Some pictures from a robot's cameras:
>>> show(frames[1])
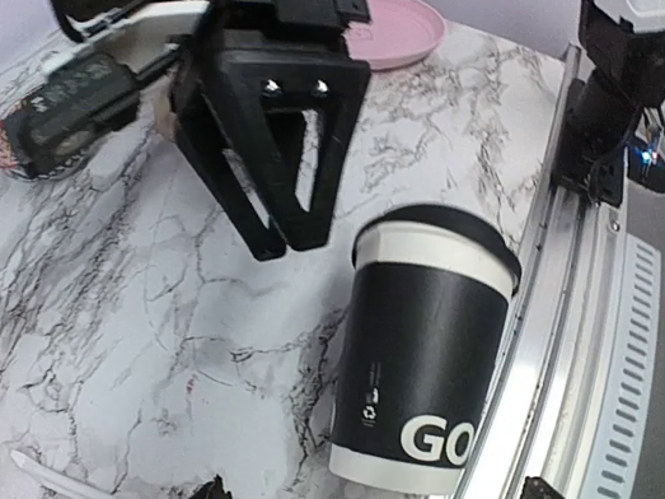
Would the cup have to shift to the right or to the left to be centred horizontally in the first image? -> Left
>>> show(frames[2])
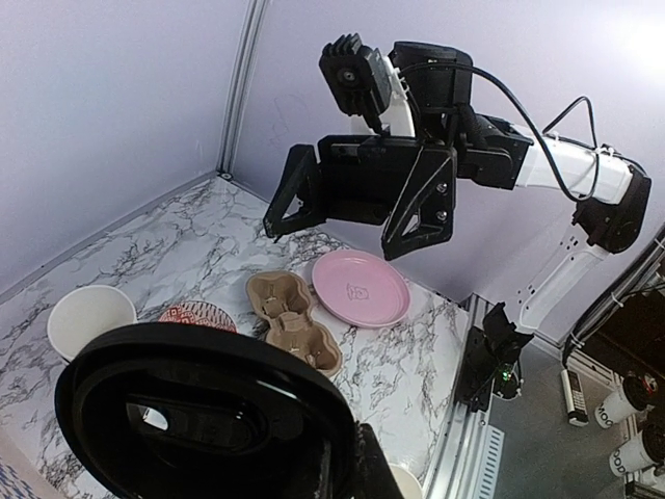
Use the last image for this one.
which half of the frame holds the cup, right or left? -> Left
